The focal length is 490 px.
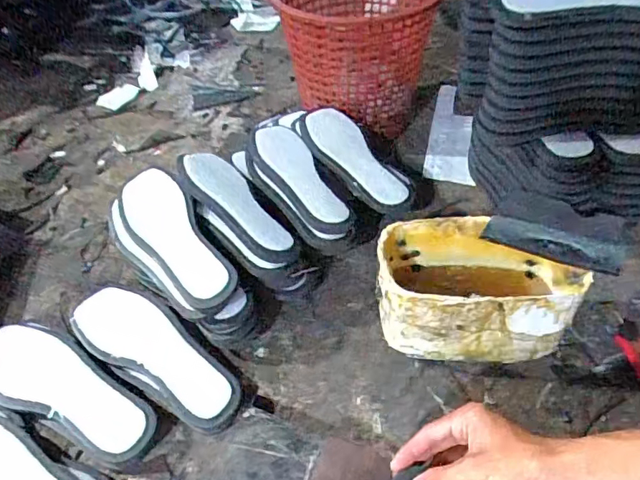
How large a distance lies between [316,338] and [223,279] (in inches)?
5.57

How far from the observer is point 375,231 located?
0.646m

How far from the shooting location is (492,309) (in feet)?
1.578

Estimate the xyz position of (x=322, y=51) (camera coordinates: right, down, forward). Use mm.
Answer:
(3, -277, 729)

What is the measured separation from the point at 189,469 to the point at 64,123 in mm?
735

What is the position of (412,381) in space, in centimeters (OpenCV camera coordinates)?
(10.4, 15.9, 55.5)

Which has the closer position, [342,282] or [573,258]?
[573,258]

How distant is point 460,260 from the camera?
591 millimetres

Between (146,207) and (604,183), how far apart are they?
567 mm

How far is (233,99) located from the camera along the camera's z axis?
996mm

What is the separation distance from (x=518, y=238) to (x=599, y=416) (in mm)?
208

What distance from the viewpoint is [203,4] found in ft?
4.443

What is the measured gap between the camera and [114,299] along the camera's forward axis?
61.2cm

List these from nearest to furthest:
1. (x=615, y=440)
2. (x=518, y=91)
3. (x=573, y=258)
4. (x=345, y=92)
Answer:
1. (x=615, y=440)
2. (x=573, y=258)
3. (x=518, y=91)
4. (x=345, y=92)

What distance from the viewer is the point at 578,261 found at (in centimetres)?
48.4

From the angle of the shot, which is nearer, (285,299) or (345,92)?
(285,299)

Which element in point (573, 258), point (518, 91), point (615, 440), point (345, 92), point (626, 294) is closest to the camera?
point (615, 440)

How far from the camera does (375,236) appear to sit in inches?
25.62

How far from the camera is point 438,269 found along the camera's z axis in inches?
23.42

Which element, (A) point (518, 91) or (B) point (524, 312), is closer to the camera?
(B) point (524, 312)

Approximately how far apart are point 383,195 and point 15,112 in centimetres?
82.6

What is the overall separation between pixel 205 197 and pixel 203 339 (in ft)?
0.572

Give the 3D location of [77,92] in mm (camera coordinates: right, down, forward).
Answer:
(-515, -312, 1047)
